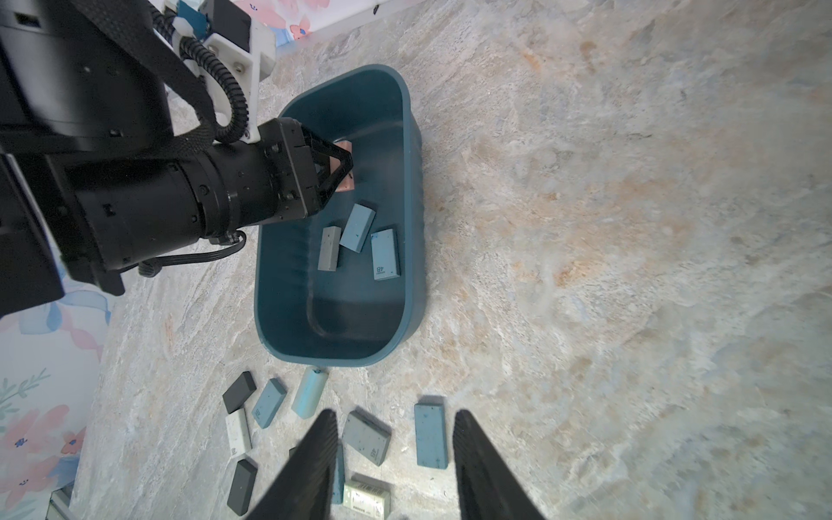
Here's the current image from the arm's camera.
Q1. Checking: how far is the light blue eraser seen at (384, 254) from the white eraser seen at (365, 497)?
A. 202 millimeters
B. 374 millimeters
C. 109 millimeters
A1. A

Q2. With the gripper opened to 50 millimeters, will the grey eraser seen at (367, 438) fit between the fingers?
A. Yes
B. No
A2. A

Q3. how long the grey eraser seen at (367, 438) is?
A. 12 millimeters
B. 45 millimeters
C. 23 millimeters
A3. B

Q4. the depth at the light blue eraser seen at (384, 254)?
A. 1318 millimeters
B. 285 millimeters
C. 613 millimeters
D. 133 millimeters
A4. B

